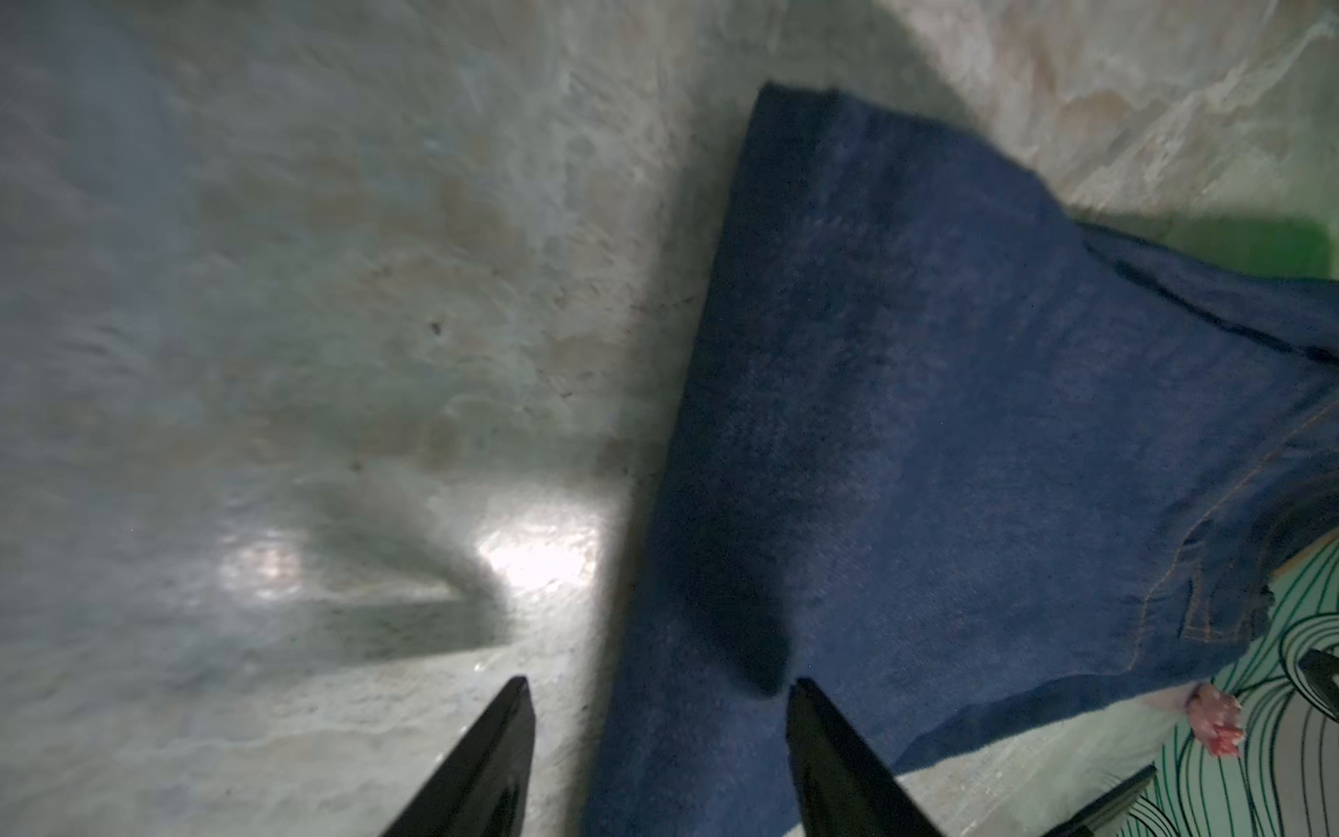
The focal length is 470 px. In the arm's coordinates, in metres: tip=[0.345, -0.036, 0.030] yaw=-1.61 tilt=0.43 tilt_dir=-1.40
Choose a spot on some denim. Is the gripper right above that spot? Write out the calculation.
Denim: at (1001, 469)
Spot straight below the gripper: (613, 617)
Error right in the picture ≈ 0.116 m
Error up in the picture ≈ 0.022 m
Picture right, in the arm's axes = (cos(yaw), sin(yaw)) = (cos(-1.61), sin(-1.61)) = (-0.039, -0.999)
Picture up, in the arm's axes = (-sin(yaw), cos(yaw)) = (0.999, -0.039)
Move = error right * picture right + error up * picture up = 0.116 * (-0.039, -0.999) + 0.022 * (0.999, -0.039) = (0.017, -0.117) m
New position = tip + move = (0.345, -0.036) + (0.017, -0.117) = (0.362, -0.153) m
Length of the move = sqrt(0.017^2 + (-0.117)^2) = 0.118 m
Lined up (within 0.02 m)? 0.118 >= 0.02, so no
